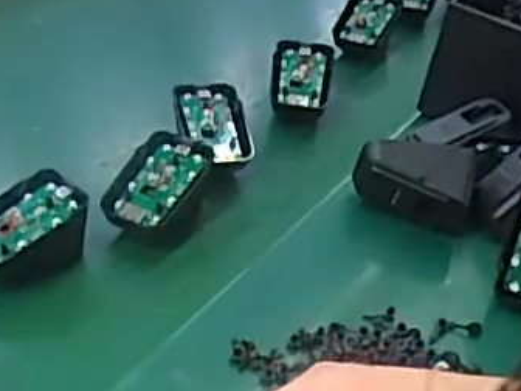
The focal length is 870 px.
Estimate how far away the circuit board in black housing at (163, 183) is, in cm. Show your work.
Edges: (194, 140), (128, 231)
Real size ≈ 6.5 cm
Size in pixels = √((194 − 128)² + (231 − 140)²) = 112 px
Distance = focal length × real size ÷ size in pixels = 870 × 6.5 ÷ 112 = 50.5 cm
